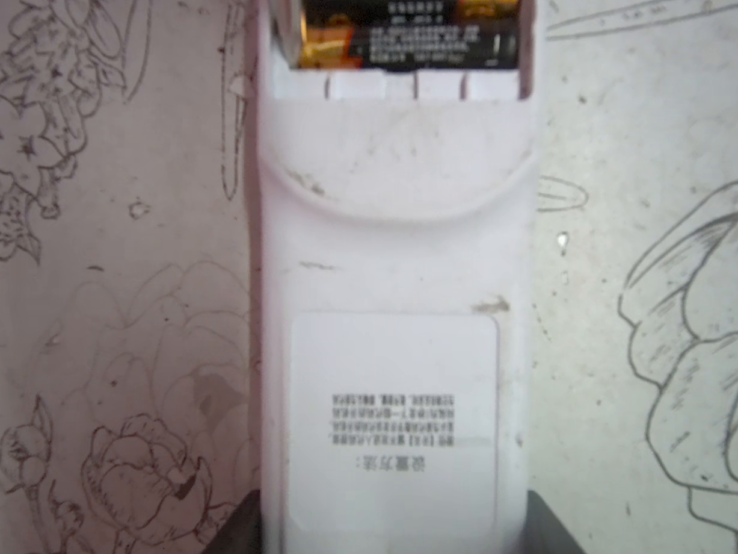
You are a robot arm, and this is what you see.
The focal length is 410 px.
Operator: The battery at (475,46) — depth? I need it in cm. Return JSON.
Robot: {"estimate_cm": 8.0}
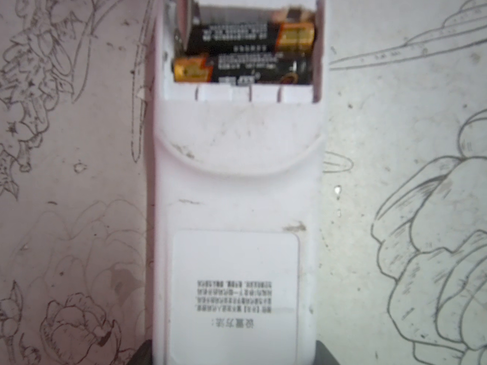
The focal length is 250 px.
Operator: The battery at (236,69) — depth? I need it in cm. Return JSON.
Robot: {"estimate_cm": 8.0}
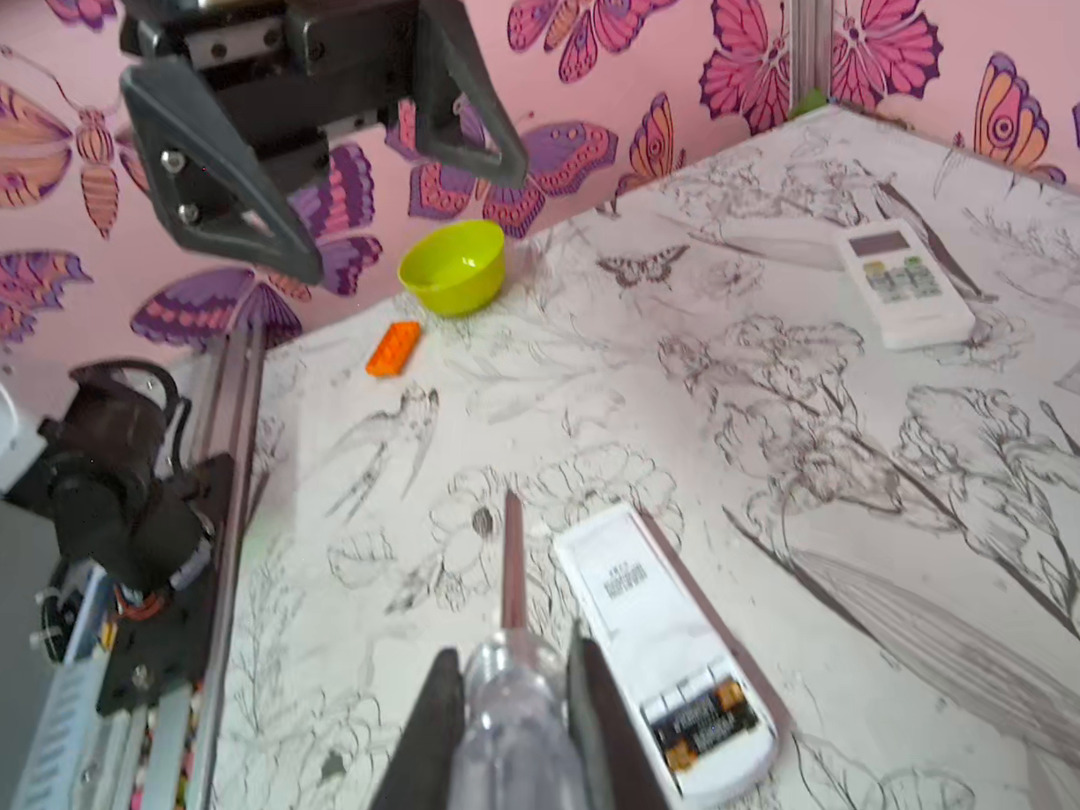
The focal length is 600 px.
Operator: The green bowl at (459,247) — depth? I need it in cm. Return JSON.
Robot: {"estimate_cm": 62.7}
